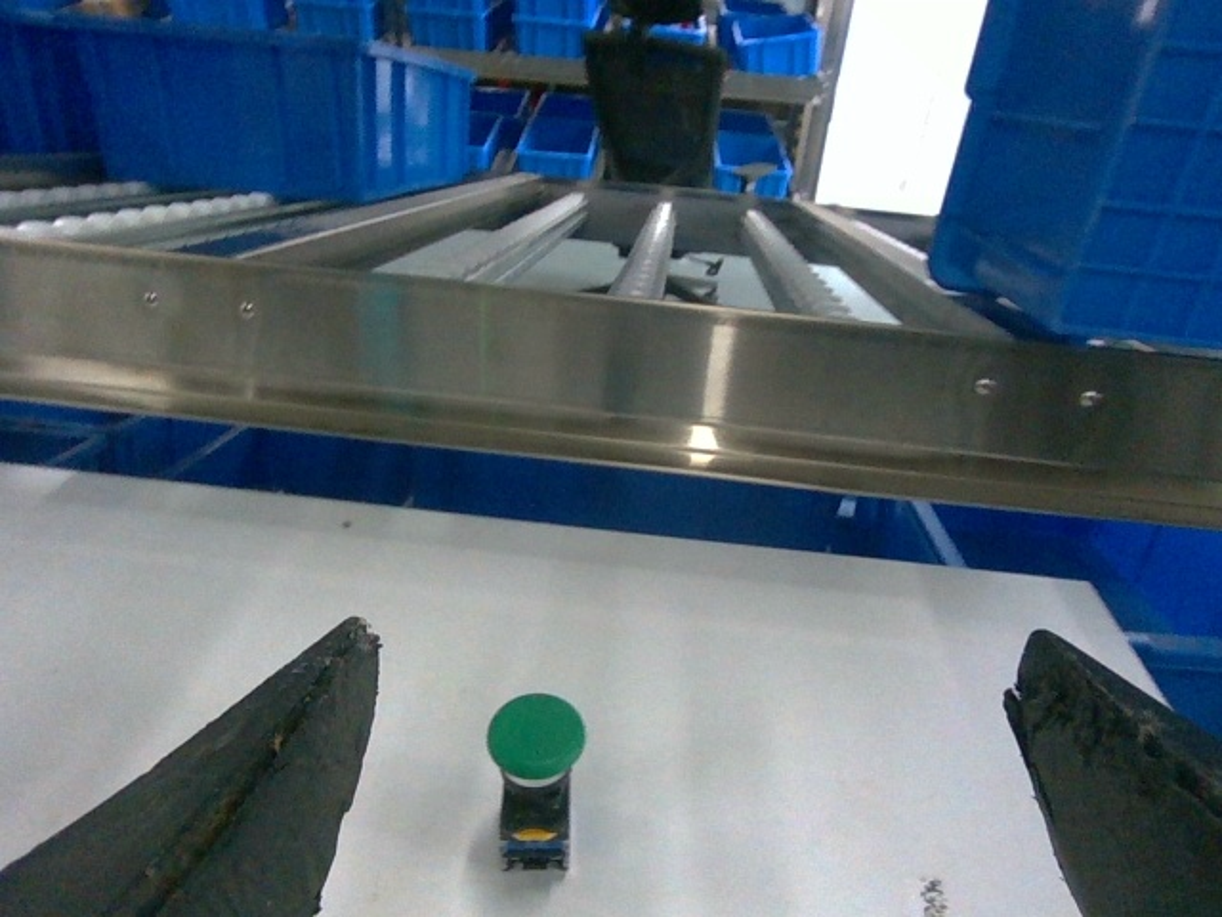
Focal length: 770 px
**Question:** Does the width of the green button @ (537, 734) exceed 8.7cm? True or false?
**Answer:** False

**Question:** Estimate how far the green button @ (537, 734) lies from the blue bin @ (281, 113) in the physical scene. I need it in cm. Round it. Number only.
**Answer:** 82

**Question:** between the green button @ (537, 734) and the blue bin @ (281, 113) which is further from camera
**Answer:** blue bin

